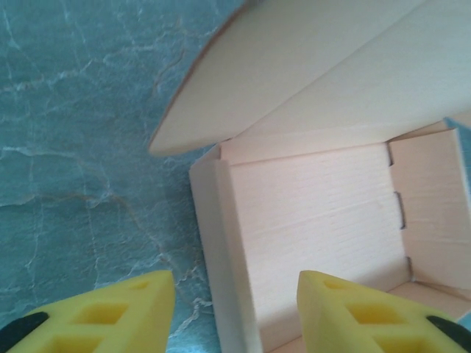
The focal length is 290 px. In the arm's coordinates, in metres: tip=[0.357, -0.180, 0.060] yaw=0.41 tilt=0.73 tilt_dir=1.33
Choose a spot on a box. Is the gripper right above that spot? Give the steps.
Box: pixel (333, 174)
Going straight down, the gripper lands at: (187, 261)
Error right in the picture ≈ 0.093 m
Error up in the picture ≈ 0.045 m
Picture right, in the arm's axes = (cos(yaw), sin(yaw)) = (cos(0.41), sin(0.41)) = (0.917, 0.399)
Picture up, in the arm's axes = (-sin(yaw), cos(yaw)) = (-0.399, 0.917)
Move = error right × picture right + error up × picture up = 0.093 × (0.917, 0.399) + 0.045 × (-0.399, 0.917) = (0.067, 0.078) m
Goal = tip + move = (0.357, -0.180) + (0.067, 0.078) = (0.424, -0.102) m
Distance to move = √(0.067² + 0.078²) = 0.103 m
Lined up (within 0.02 m)? 0.103 ≥ 0.02, so no
